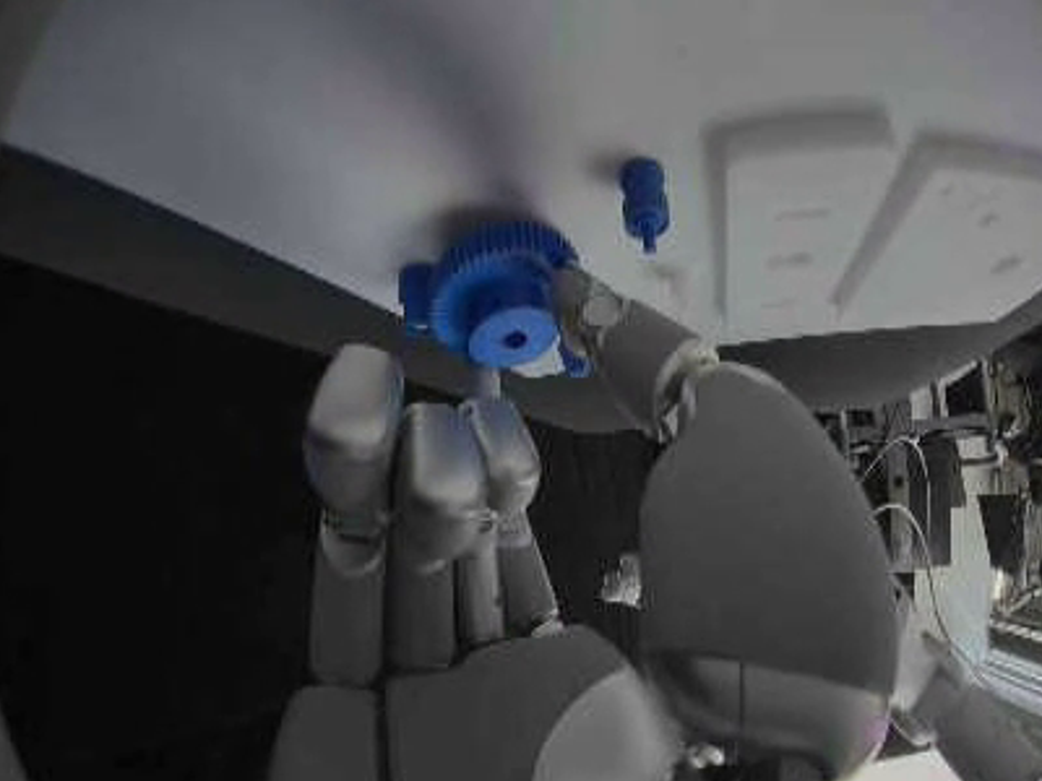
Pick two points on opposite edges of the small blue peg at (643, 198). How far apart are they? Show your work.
Real size ≈ 2.4 cm
Opposite edges: (639, 156), (650, 254)
Size in the image = √((650 − 639)² + (254 − 156)²) = 99 px
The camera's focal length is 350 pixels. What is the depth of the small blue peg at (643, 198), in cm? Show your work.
Distance = focal length × real size ÷ size in the image = 350 × 2.4 ÷ 99 = 8.5 cm
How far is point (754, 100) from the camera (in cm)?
6.6
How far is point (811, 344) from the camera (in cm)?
23.5
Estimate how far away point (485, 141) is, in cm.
8.3
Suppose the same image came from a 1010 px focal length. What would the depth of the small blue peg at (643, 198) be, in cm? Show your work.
Distance = focal length × real size ÷ size in the image = 1010 × 2.4 ÷ 99 = 24.5 cm
